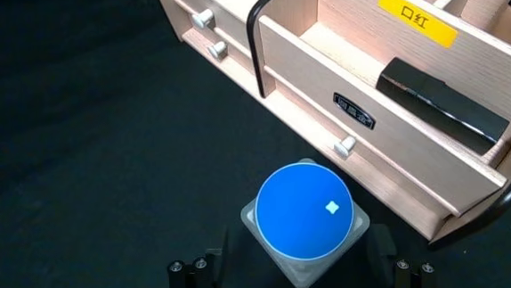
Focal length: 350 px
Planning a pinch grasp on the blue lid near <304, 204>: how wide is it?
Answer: I'd put it at 53 millimeters.
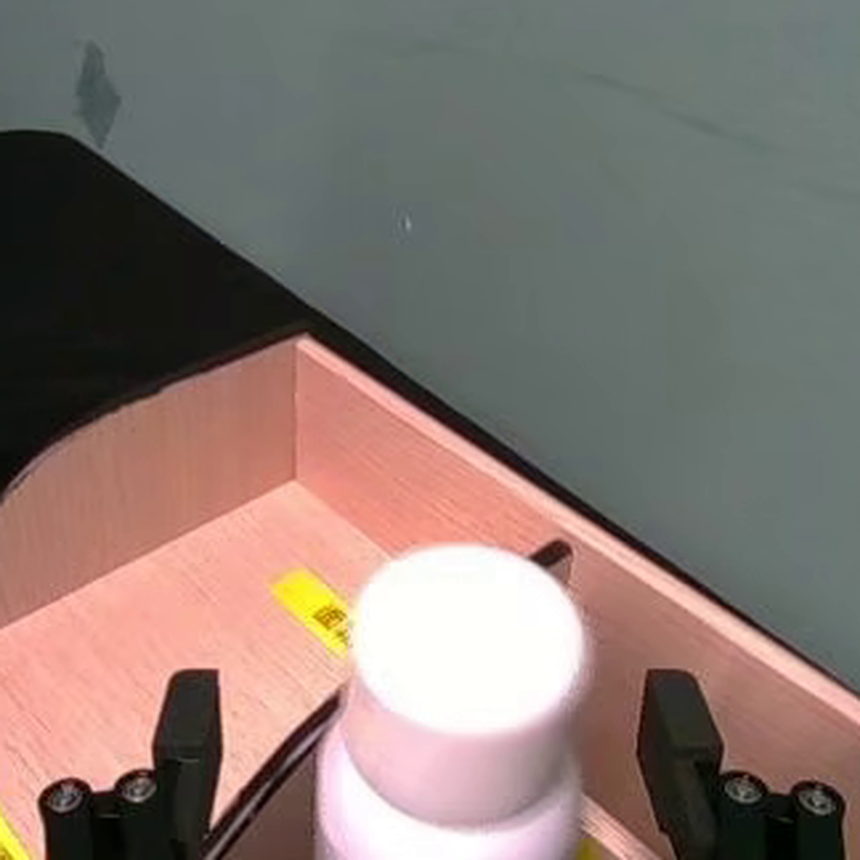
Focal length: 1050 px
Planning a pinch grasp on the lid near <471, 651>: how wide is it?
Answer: I'd put it at 32 millimeters.
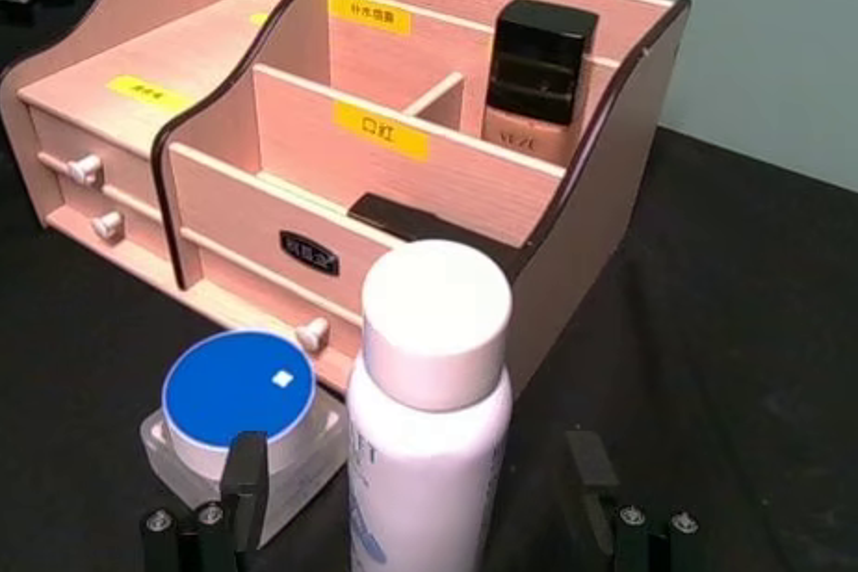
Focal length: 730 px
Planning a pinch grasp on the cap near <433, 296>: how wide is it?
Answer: I'd put it at 32 millimeters.
